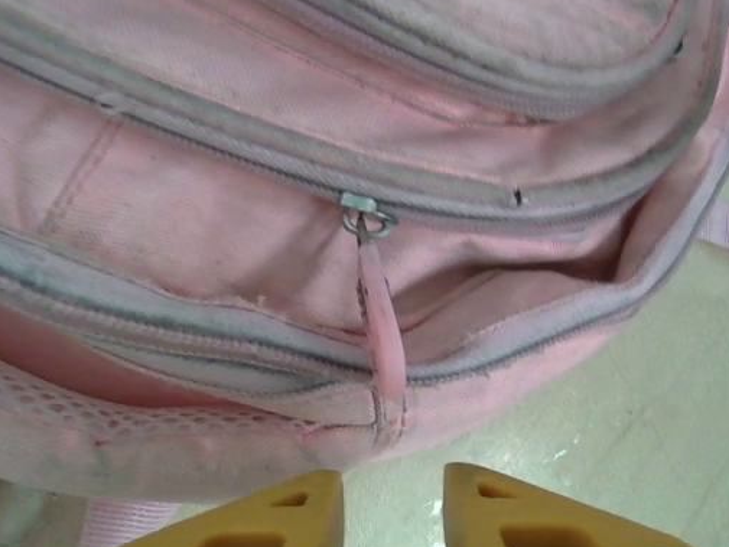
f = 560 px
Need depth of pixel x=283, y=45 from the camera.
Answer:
The depth is 10.5 centimetres.
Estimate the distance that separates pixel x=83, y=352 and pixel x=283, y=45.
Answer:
Straight line: 6.5 centimetres.
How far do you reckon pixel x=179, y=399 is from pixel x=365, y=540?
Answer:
Around 9.5 centimetres, point to point.
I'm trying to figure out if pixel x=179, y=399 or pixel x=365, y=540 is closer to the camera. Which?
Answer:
Pixel x=179, y=399.
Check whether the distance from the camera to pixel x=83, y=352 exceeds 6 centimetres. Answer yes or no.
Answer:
yes
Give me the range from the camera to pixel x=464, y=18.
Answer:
About 10.4 centimetres from the camera.
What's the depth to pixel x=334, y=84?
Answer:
10.8 centimetres, roughly.
